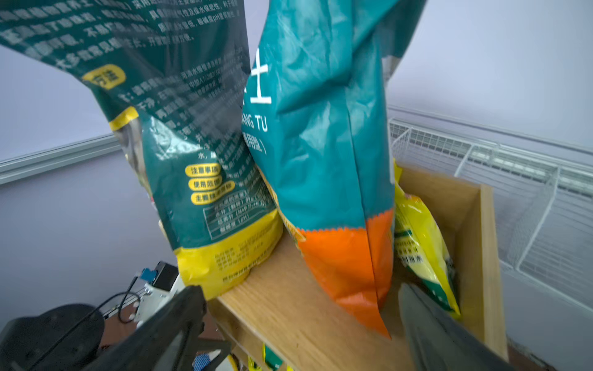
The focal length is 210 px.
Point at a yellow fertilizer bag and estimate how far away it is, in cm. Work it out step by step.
Location: (421, 248)
Edges: (401, 261), (444, 243)
Apparent size = sqrt((444 - 401)^2 + (261 - 243)^2) = 47 px
True size ≈ 4.5 cm
Distance = focal length * true size / apparent size = 210 * 4.5 / 47 = 20.1 cm
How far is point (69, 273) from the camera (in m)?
0.503
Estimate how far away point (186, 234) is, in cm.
17.6
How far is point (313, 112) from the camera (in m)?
0.109
